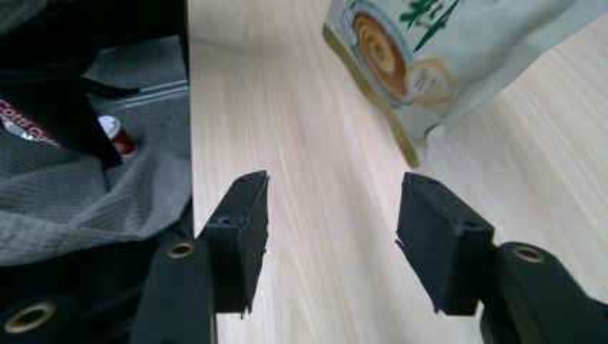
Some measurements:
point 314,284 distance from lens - 22.2 centimeters
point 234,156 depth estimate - 28.3 centimeters
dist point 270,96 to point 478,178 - 20.2 centimeters
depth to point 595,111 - 26.5 centimeters
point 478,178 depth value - 24.7 centimeters
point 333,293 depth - 21.8 centimeters
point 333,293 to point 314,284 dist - 1.4 centimeters
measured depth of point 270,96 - 31.4 centimeters
